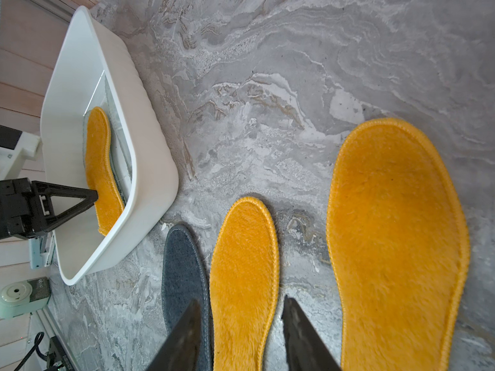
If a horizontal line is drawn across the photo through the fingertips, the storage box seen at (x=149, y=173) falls above it.
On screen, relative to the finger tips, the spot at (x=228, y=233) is higher.
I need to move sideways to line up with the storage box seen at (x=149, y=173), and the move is 10.2 cm left.
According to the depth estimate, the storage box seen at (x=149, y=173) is 22.8 cm from the camera.
